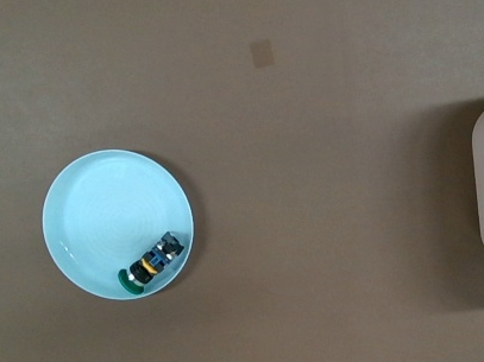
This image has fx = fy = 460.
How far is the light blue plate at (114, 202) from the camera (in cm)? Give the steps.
True size: about 18.4 cm
Edge pixels: (43, 224), (193, 224)
Size in the image = 193 - 43 = 150 px
Distance = focal length * true size / size in the image = 460 * 18.4 / 150 = 56.4 cm
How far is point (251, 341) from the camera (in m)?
0.59
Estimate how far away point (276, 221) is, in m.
0.57
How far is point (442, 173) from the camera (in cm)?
55.0
